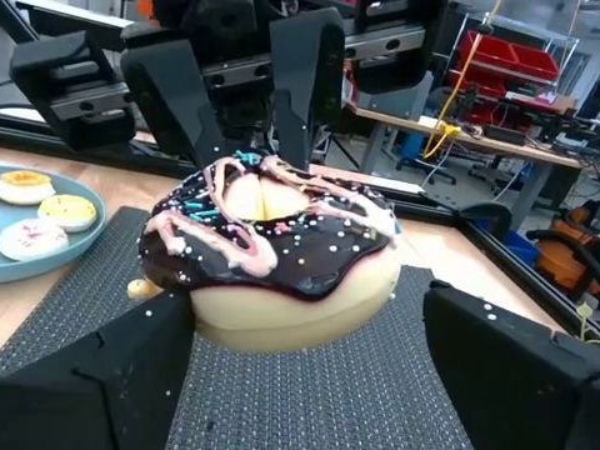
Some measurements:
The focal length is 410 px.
Pixel <241, 404> is at a depth of 245 mm.
Measured in 3D, the distance from pixel <241, 404> to pixel <313, 25> is 211 mm.
The direct distance between pixel <298, 396> and pixel <495, 188> works out to 4401 mm.
The image puts pixel <313, 25> at a depth of 156 mm.
The camera sees pixel <298, 396> at a depth of 263 mm.
The camera is separated from pixel <108, 138> by 200 mm.
The camera depth at pixel <406, 126> is 2117 mm.
Of pixel <495, 188> and pixel <375, 159>, the one farther from the camera is pixel <495, 188>.
